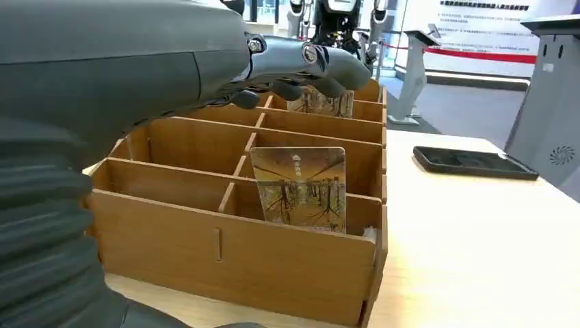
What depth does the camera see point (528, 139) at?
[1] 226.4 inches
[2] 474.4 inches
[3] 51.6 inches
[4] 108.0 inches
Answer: [3] 51.6 inches
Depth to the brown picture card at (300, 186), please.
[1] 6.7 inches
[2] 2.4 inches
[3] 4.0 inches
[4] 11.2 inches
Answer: [1] 6.7 inches
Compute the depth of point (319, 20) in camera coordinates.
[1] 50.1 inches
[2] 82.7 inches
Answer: [2] 82.7 inches
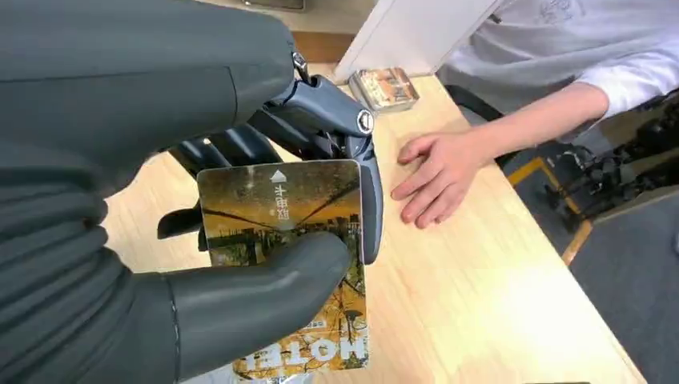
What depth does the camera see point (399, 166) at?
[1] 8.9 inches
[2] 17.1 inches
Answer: [2] 17.1 inches
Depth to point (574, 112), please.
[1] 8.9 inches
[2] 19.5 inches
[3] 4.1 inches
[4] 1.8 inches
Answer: [2] 19.5 inches
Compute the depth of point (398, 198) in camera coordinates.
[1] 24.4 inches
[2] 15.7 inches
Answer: [2] 15.7 inches
